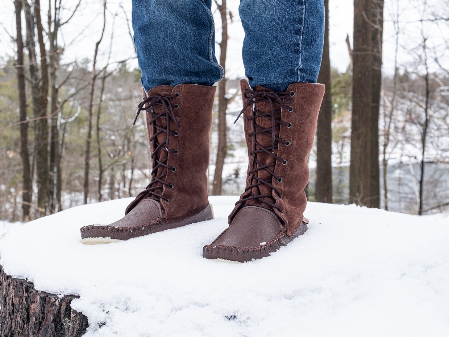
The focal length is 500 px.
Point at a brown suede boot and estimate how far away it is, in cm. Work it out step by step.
Pixel: (272, 172)
Endpoints: (249, 259), (294, 83)
Span in pixels = √((294 - 249)² + (259 - 83)²) = 182 px
Actual span ≈ 33.6 cm
Depth = focal length × actual span / span in pixels = 500 × 33.6 / 182 = 92.3 cm
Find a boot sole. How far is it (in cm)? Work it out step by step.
Pixel: (140, 231)
Endpoints: (82, 240), (213, 215)
Span in pixels = √((213 - 82)² + (240 - 215)²) = 133 px
Actual span ≈ 24.7 cm
Depth = focal length × actual span / span in pixels = 500 × 24.7 / 133 = 92.9 cm
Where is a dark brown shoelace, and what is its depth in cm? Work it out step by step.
Pixel: (263, 150)
Endpoints: (262, 201), (269, 91)
Span in pixels = √((269 - 262)² + (201 - 91)²) = 110 px
Actual span ≈ 20.4 cm
Depth = focal length × actual span / span in pixels = 500 × 20.4 / 110 = 92.7 cm
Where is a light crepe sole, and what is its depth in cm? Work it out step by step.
Pixel: (112, 240)
Endpoints: (83, 243), (213, 218)
Span in pixels = √((213 - 83)² + (243 - 218)²) = 132 px
Actual span ≈ 24.1 cm
Depth = focal length × actual span / span in pixels = 500 × 24.1 / 132 = 91.3 cm
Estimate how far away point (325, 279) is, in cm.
76.3
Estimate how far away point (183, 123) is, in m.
1.00
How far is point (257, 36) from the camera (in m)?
0.90
